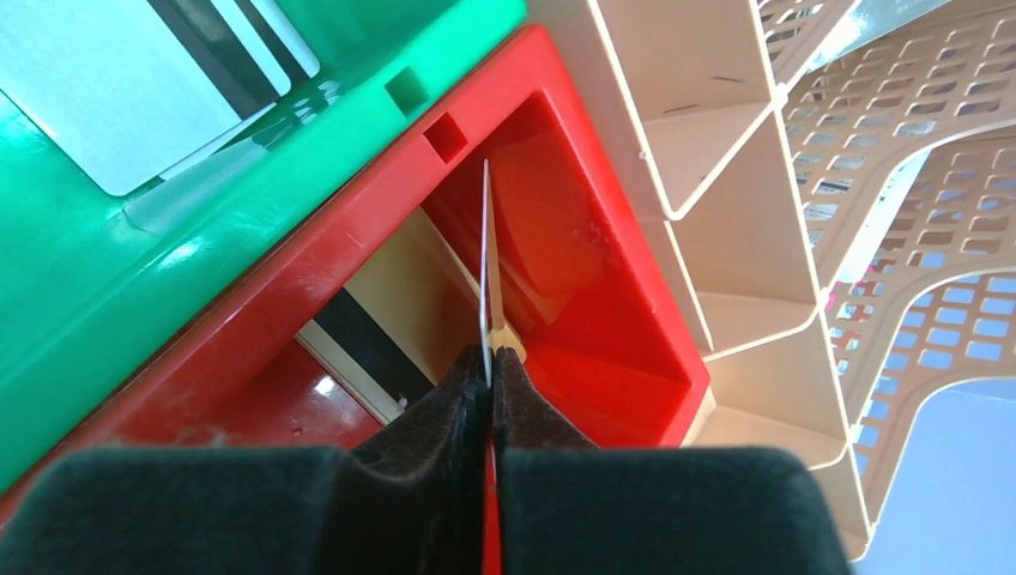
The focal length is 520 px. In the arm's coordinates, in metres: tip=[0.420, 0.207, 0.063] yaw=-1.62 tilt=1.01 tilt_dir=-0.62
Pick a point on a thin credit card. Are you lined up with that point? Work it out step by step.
Thin credit card: at (135, 77)
Going straight down, the gripper lands at: (423, 338)
Gap right in the image ≈ -0.078 m
Gap up in the image ≈ 0.072 m
Image right, in the arm's axes = (cos(yaw), sin(yaw)) = (cos(-1.62), sin(-1.62)) = (-0.049, -0.999)
Image up, in the arm's axes = (-sin(yaw), cos(yaw)) = (0.999, -0.049)
Move = gap right · image right + gap up · image up = -0.078 · (-0.049, -0.999) + 0.072 · (0.999, -0.049) = (0.076, 0.074) m
New position = tip + move = (0.420, 0.207) + (0.076, 0.074) = (0.496, 0.281) m
Distance to move = √(0.076² + 0.074²) = 0.106 m
Lined up (within 0.02 m)? 0.106 ≥ 0.02, so no
